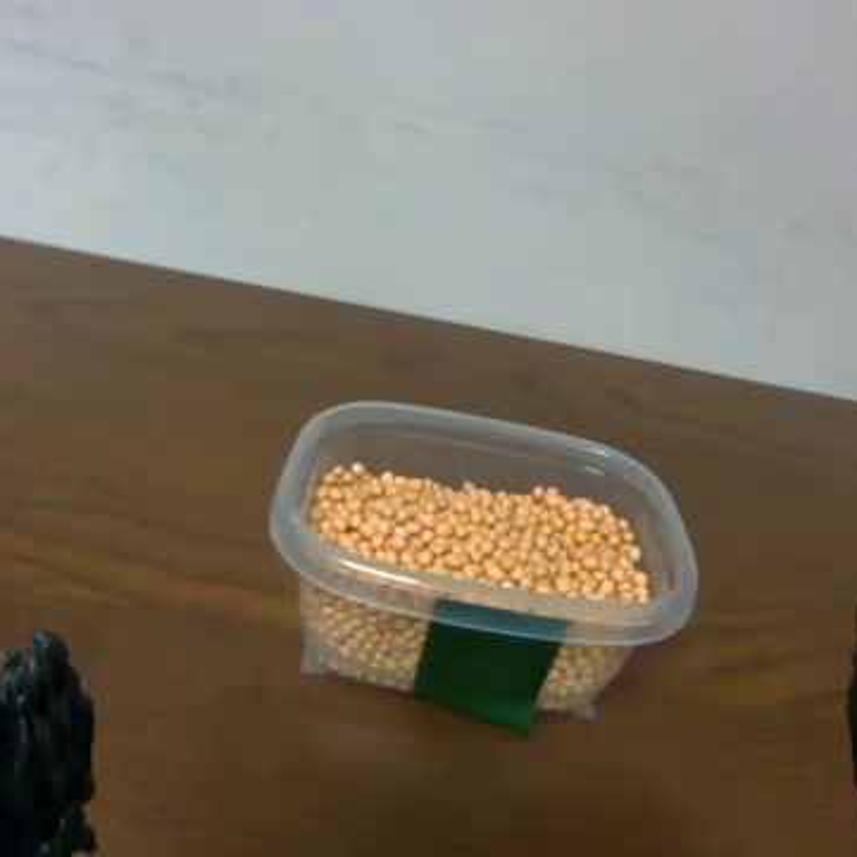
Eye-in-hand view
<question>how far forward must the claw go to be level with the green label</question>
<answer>Approximately 14.6 cm.</answer>
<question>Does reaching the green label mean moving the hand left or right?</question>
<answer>Confirmed: right.</answer>
